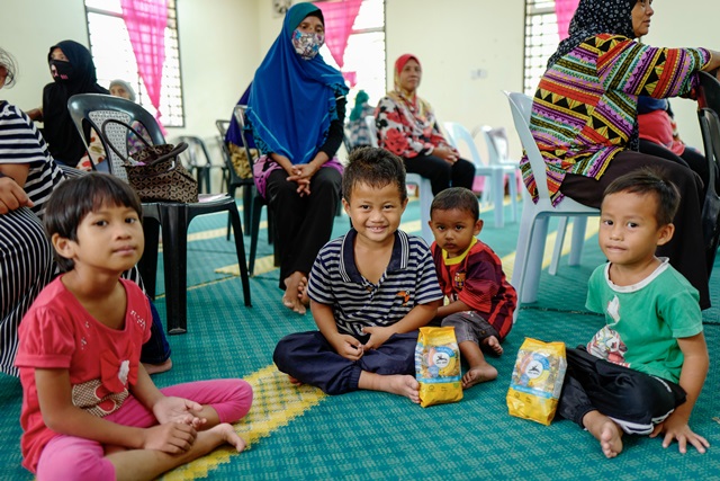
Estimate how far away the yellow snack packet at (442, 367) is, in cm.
131.3
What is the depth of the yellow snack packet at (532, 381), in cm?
122.3
